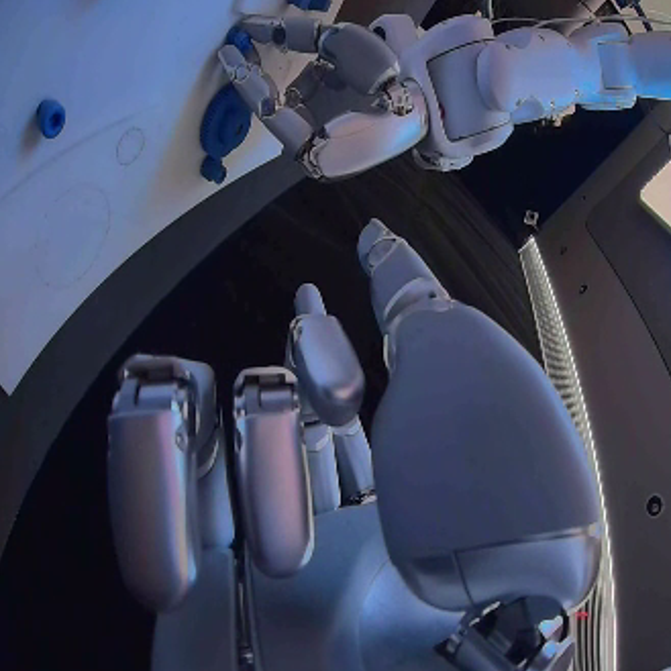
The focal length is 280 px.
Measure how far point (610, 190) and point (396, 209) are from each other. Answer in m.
2.231 meters.
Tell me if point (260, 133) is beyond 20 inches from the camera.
No.
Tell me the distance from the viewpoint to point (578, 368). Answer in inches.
53.0 inches.
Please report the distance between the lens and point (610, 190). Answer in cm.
152.5 centimeters.
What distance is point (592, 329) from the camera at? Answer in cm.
133.5 centimeters.
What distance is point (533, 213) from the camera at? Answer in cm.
228.1 centimeters.
